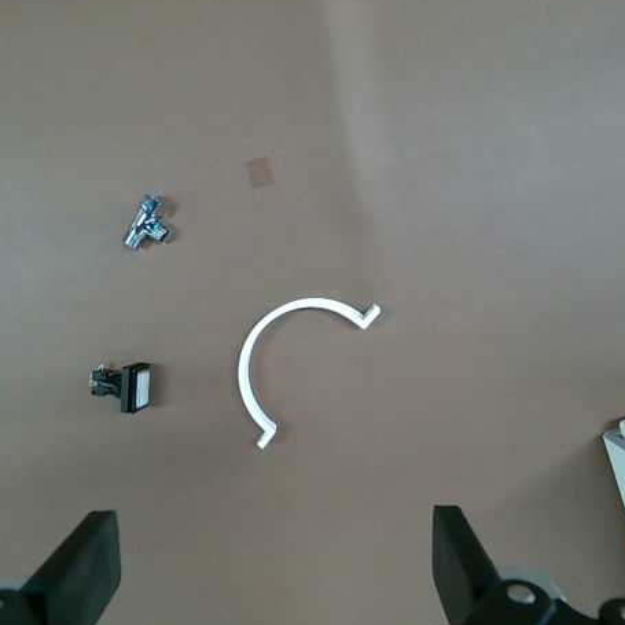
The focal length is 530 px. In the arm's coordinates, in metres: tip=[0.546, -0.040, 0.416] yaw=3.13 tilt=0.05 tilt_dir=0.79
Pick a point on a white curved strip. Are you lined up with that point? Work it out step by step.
White curved strip: pixel (309, 304)
Spot straight below the gripper: (317, 325)
Gap right in the image ~ -0.007 m
Gap up in the image ~ 0.024 m
Image right, in the arm's axes = (cos(yaw), sin(yaw)) = (cos(3.13), sin(3.13)) = (-1.000, 0.012)
Image up, in the arm's axes = (-sin(yaw), cos(yaw)) = (-0.012, -1.000)
Move = gap right * image right + gap up * image up = -0.007 * (-1.000, 0.012) + 0.024 * (-0.012, -1.000) = (0.007, -0.024) m
Goal = tip + move = (0.546, -0.040) + (0.007, -0.024) = (0.553, -0.064) m
Distance to move = sqrt(0.007**2 + (-0.024)**2) = 0.025 m
Lined up (within 0.02 m)? 0.025 >= 0.02, so no
